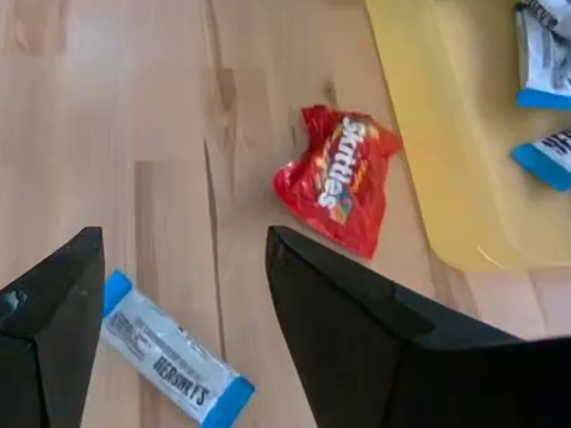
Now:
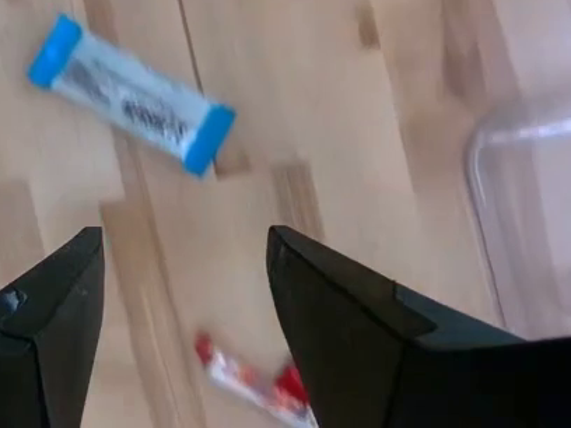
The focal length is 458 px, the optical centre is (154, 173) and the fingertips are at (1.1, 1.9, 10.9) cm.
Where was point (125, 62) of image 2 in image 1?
[163, 323]
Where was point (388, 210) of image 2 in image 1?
out of view
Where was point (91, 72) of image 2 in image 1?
[133, 327]
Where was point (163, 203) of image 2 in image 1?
out of view
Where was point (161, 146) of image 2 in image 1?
[182, 406]
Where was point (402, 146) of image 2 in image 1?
out of view
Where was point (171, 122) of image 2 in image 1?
[196, 386]
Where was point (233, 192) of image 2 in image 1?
out of view
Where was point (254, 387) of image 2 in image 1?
out of view
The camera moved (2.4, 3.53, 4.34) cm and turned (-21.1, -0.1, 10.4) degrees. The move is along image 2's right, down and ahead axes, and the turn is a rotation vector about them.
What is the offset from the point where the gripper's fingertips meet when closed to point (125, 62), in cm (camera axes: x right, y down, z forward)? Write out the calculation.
In image 1: (163, 323)
Lens distortion: small
Corrected for the turn = (163, 323) rotated by (21.1, 0.1, -10.4) degrees = (174, 146)
Parallax in y = 146 - 62 = 84 px
Pixels from centre = 146 - 173 = -27 px
Depth = (focal length · move down - pixels from centre · move ahead) / parallax = (458 · 3.53 - (-27) · 4.34) / 84 = (1616.74 - (-117.18)) / 84 = 1733.92 / 84 = 20.6 cm
Right of the camera = (x - centre x) · depth / focal length = (125 - 154) · 20.6 / 458 = -1.3 cm
Down from the camera = (y - centre y) · depth / focal length = (62 - 173) · 20.6 / 458 = -5.0 cm
From the fingertips = (right, down, depth) - fingertips = (-1.3, -5.0, 20.6) - (1.1, 1.9, 10.9) = (-2.4, -6.9, 9.7) cm
Between the fingers? no
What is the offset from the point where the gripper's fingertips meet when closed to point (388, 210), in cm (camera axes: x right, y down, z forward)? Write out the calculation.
In image 1: out of view, so can't triangulate
Estimated depth ≈ 20.9 cm
Right of the camera = (x - centre x) · depth / focal length = (388 - 154) · 20.9 / 458 = 10.7 cm
Down from the camera = (y - centre y) · depth / focal length = (210 - 173) · 20.9 / 458 = 1.7 cm
From the fingertips = (right, down, depth) - fingertips = (10.7, 1.7, 20.9) - (1.1, 1.9, 10.9) = (9.6, -0.2, 10.0) cm
Between the fingers? no
